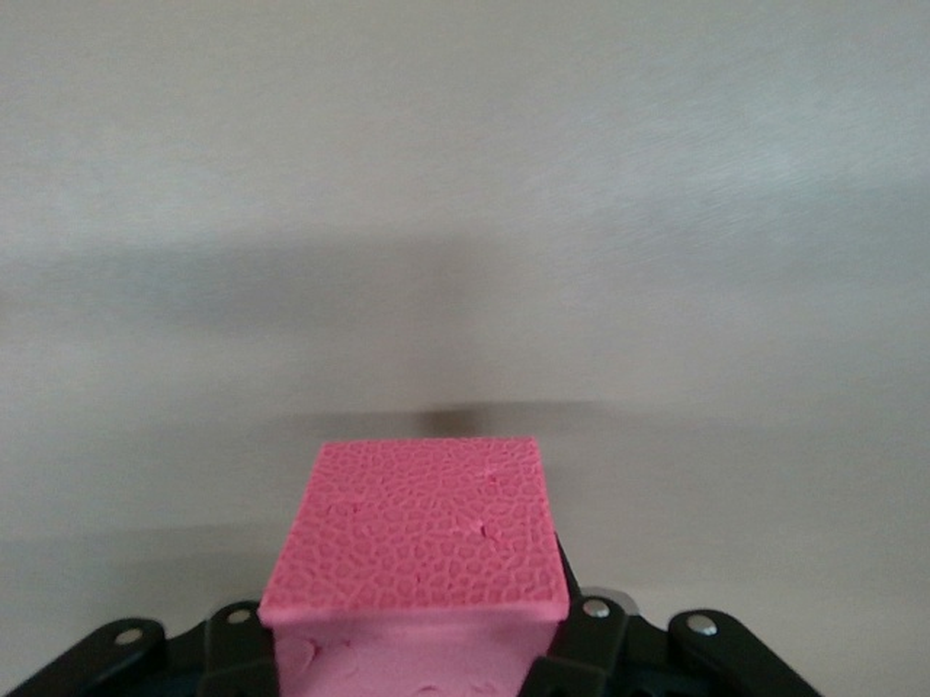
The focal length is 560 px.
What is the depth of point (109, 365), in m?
0.20
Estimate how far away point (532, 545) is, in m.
0.12
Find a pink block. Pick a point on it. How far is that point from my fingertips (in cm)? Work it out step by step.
Where the fingertips would meet: at (431, 555), depth ~ 16.4 cm
Pink block: at (417, 581), depth ~ 10.7 cm
Forward = object depth - fingertip depth = 10.7 - 16.4 = -5.7 cm
Right of the fingertips ~ 0.1 cm
Down from the fingertips ~ -1.5 cm
Distance = sqrt(forward**2 + right**2 + down**2) = sqrt((-5.7)**2 + 0.1**2 + (-1.5)**2) = 5.9 cm
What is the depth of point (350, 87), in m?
0.18
